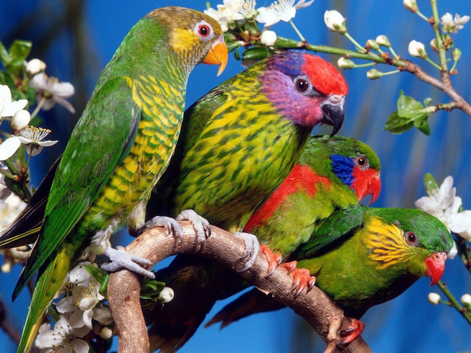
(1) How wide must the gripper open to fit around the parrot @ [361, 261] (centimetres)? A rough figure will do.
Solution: About 5 cm, judging by the image.
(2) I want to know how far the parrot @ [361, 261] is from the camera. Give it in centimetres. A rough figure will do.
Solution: Looks like 43 cm.
